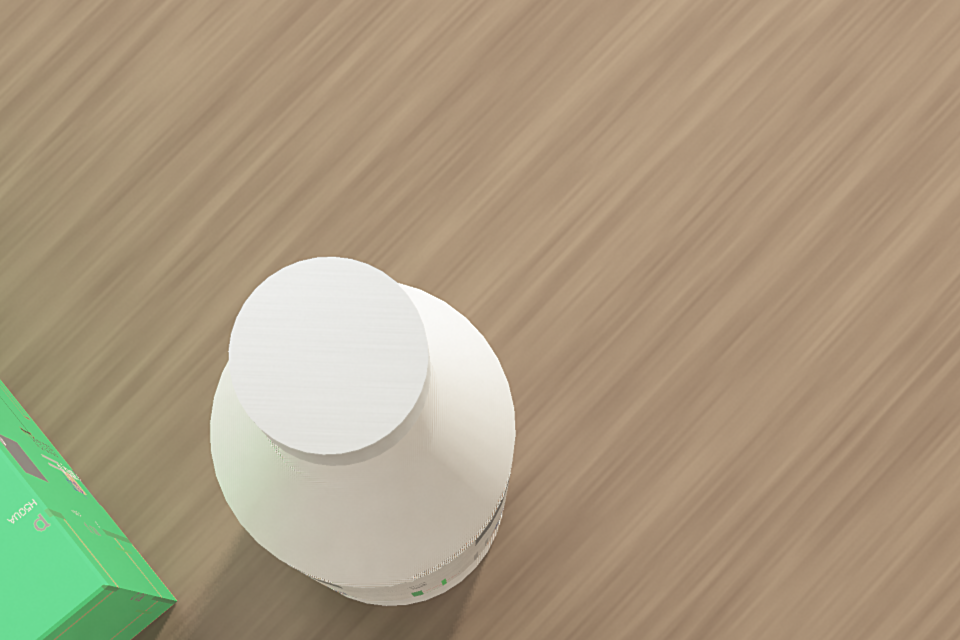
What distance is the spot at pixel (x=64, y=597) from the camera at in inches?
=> 16.5 in
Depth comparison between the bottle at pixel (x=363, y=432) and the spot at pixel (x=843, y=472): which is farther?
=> the spot at pixel (x=843, y=472)
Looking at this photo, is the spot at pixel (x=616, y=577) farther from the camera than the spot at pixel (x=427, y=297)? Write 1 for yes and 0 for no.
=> 1
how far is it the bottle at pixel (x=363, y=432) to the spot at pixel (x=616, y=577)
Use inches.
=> 9.4 in
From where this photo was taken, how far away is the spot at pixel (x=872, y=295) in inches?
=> 21.0 in
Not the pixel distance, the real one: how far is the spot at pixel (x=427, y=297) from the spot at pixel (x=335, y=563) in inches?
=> 2.2 in
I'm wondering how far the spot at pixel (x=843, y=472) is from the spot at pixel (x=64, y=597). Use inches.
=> 8.4 in
